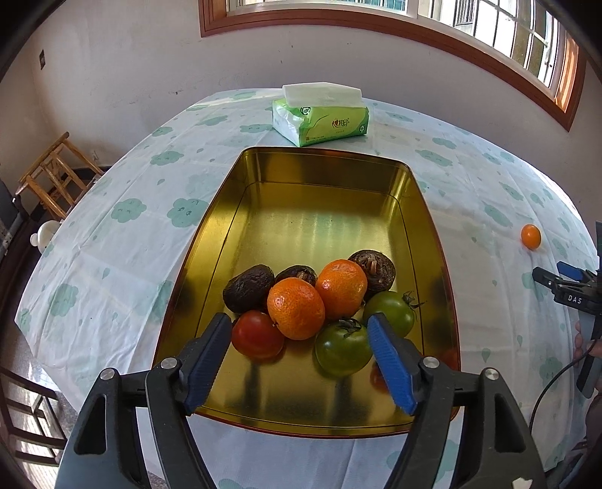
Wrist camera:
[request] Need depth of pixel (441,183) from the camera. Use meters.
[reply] Close to 0.281 meters.
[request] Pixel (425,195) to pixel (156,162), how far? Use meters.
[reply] It comes to 0.410 meters.
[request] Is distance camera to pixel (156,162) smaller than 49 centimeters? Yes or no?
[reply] Yes.
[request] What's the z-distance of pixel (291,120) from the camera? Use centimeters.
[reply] 29.3 centimeters.
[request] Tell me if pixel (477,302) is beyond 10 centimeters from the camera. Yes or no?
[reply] Yes.
